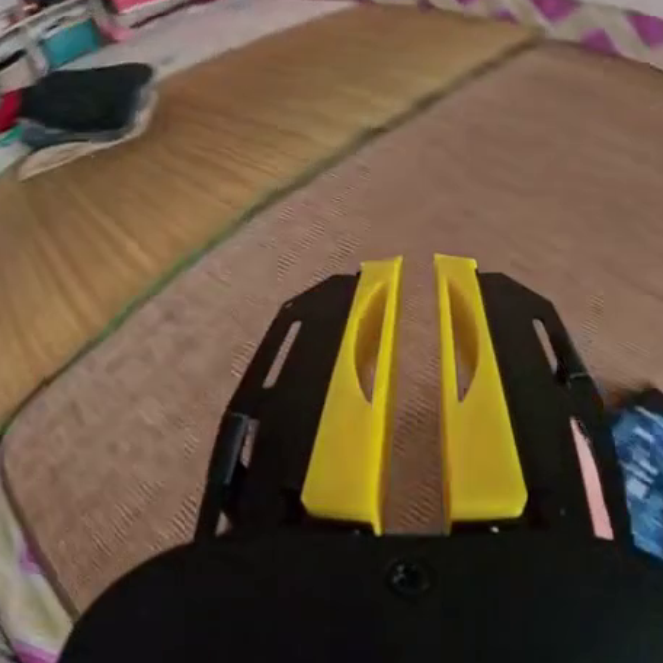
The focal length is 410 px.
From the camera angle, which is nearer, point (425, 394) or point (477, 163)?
point (425, 394)

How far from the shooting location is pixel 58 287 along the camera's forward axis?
630mm

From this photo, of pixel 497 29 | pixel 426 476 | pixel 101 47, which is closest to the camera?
pixel 426 476

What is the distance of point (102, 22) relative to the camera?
172.5 cm

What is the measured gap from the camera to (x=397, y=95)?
0.842m

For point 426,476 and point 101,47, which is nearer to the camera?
point 426,476

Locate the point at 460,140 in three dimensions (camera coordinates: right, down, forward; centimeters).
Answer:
(24.0, -36.8, 70.4)

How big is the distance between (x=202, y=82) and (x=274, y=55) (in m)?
0.250

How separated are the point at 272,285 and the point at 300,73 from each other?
0.786 metres

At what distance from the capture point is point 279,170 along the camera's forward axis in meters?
0.717

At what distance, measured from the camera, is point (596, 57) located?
3.012 feet

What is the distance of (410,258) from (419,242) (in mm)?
40

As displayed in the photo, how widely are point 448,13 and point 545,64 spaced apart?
60.9 centimetres

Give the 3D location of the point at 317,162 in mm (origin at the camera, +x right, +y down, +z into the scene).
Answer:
(-34, -307, 715)

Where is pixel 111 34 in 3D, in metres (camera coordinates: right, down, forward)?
(-1.316, -1.521, 1.743)

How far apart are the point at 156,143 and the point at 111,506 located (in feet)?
2.584

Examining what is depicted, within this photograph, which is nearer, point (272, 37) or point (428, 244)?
point (428, 244)

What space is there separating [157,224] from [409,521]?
0.602 m

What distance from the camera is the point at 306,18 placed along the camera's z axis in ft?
4.620

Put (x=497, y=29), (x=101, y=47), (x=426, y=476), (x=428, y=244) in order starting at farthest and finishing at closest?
(x=101, y=47) → (x=497, y=29) → (x=428, y=244) → (x=426, y=476)

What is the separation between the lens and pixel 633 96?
750mm

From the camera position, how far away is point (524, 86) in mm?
824

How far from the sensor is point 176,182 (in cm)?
75.0
